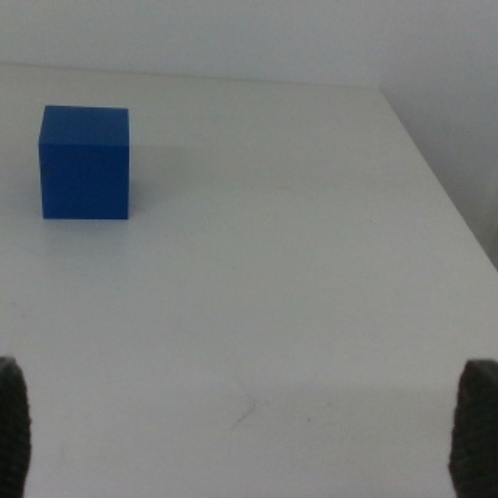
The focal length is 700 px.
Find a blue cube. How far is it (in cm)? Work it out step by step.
Position in the image: (86, 131)
Edges: (39, 162), (128, 162)
Size in the image = 128 - 39 = 89 px
True size ≈ 5.1 cm
Distance from the camera = focal length * true size / size in the image = 700 * 5.1 / 89 = 40.1 cm
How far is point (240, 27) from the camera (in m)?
0.628
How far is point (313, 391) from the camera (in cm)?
32.1
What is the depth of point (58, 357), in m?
0.326
